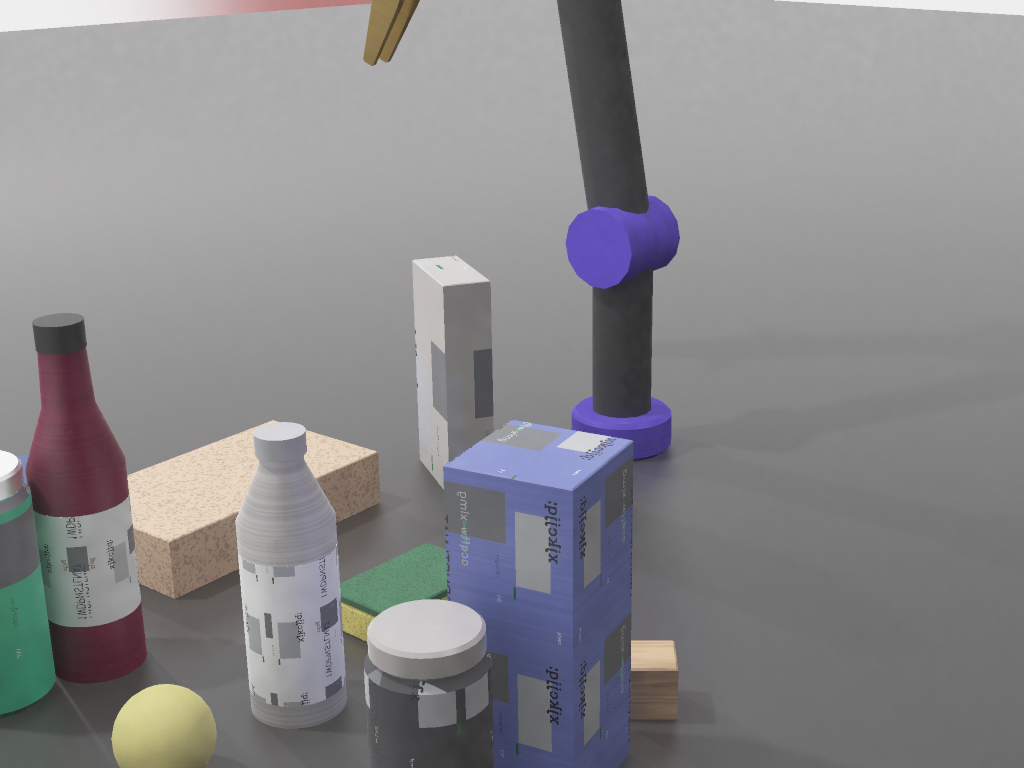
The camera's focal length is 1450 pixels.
The estimated length of the bottle at (290,586) is 18.5 cm.
In the real scene, the ball at (164,729) and the bottle at (290,586) are separated by 10.6 cm, point to point.
The physical width of the bottle at (290,586) comes out to 5.7 cm.
